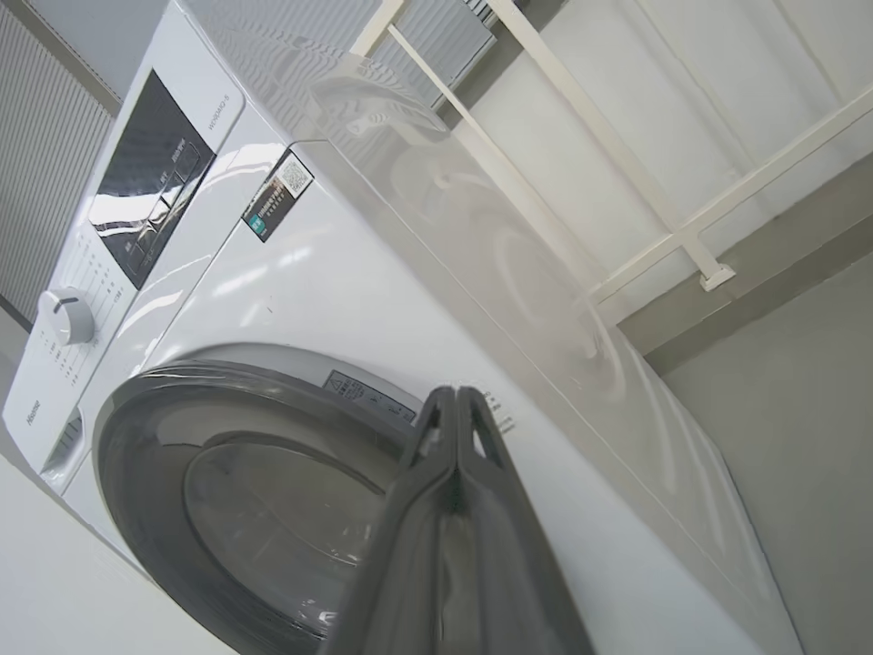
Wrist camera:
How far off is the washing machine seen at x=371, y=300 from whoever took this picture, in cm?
32.4 cm.
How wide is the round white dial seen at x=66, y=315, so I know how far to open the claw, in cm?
4.6 cm.
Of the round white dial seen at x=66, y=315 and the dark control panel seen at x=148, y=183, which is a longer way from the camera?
The round white dial.
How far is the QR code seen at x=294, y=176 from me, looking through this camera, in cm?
30.7 cm.
